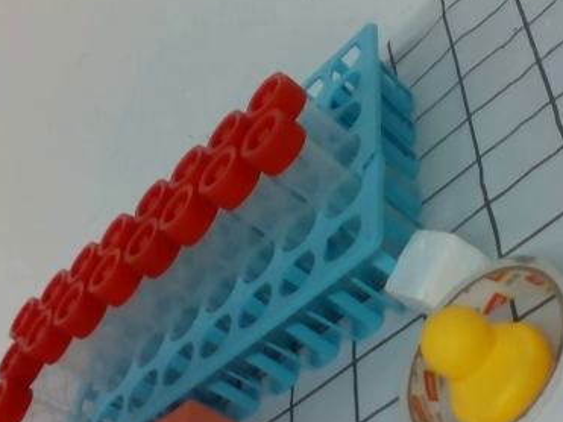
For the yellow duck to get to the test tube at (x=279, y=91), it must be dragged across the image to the left.
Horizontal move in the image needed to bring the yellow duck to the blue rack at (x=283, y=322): left.
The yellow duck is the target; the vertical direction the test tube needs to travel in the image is down.
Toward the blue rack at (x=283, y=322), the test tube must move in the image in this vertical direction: down.
